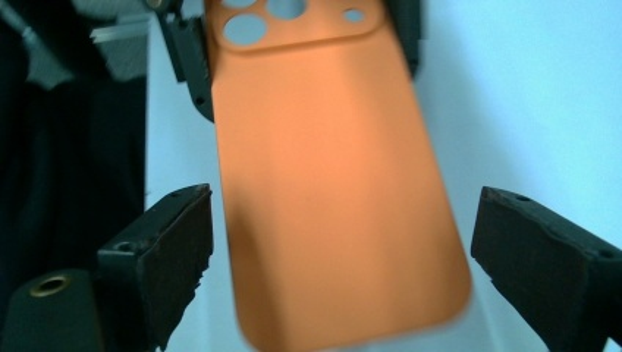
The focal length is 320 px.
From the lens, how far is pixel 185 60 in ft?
0.388

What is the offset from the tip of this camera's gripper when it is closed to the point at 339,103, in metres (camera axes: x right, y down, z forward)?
(0.002, -0.034, 0.007)

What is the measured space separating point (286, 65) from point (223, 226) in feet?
0.355

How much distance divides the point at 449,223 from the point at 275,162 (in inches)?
2.50

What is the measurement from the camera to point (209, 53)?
0.124 metres

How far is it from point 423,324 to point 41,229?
27.3cm

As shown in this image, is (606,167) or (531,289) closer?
(531,289)

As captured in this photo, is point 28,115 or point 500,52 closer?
point 500,52

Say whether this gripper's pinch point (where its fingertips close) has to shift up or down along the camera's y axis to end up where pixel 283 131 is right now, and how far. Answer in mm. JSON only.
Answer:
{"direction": "up", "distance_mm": 23}

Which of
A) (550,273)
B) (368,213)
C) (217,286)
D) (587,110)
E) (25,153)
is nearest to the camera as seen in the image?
(550,273)

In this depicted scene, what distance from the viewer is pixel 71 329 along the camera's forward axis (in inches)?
1.78

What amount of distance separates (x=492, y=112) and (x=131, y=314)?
0.225 metres

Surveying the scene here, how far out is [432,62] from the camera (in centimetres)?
22.5

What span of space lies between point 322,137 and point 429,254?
54 millimetres

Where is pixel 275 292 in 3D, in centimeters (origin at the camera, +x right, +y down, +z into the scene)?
(-1.1, 3.7, 10.0)

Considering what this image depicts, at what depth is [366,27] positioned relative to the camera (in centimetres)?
12.8

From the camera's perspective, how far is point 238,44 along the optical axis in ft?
0.405

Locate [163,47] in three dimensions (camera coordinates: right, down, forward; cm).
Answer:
(-11.3, -9.8, 24.2)

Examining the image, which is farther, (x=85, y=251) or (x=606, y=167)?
(x=85, y=251)

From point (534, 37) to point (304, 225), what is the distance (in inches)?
9.31

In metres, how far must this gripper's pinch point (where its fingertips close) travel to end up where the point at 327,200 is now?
0.006

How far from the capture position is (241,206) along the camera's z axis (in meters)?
0.107

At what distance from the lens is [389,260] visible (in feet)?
0.340

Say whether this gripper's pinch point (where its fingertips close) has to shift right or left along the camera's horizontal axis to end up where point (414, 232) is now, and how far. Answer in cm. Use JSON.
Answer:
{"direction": "right", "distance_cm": 2.6}

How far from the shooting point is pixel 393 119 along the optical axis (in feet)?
0.385

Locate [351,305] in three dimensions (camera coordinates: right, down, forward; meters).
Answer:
(0.013, 0.041, 0.100)

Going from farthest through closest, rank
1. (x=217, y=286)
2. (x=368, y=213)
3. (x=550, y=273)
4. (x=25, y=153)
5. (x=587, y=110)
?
(x=25, y=153) > (x=587, y=110) > (x=217, y=286) > (x=368, y=213) > (x=550, y=273)
